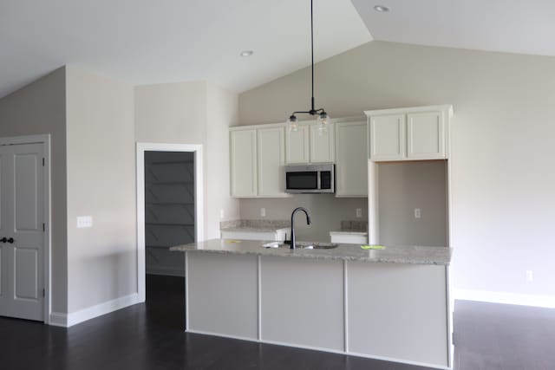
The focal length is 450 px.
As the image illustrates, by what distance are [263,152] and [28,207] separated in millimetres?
2926

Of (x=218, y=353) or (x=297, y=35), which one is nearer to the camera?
(x=218, y=353)

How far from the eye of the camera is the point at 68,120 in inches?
184

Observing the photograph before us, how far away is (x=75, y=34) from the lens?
4.09m

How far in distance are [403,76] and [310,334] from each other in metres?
3.50

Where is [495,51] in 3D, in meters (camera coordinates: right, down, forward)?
(2.56, -1.56, 5.28)

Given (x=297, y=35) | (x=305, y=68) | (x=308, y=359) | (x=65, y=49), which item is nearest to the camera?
(x=308, y=359)

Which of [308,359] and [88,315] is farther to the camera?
[88,315]

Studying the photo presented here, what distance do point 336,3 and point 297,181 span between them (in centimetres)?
226

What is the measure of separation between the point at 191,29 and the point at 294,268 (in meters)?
2.54

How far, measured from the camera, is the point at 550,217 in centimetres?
507

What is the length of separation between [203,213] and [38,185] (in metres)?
1.92

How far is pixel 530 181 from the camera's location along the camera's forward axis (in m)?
5.14

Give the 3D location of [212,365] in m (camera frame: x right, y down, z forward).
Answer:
(-0.50, 1.41, 3.51)

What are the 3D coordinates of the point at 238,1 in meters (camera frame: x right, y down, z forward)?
(-0.36, -1.71, 4.19)

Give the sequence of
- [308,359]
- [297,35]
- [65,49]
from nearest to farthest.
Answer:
[308,359] < [65,49] < [297,35]

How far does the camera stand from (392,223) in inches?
229

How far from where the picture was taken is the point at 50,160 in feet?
15.6

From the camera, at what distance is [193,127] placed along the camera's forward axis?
5750 mm

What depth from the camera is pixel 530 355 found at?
3.66 metres

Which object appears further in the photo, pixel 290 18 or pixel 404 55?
pixel 404 55

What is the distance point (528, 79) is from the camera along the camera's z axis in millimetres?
5145

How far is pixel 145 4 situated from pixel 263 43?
1.73m
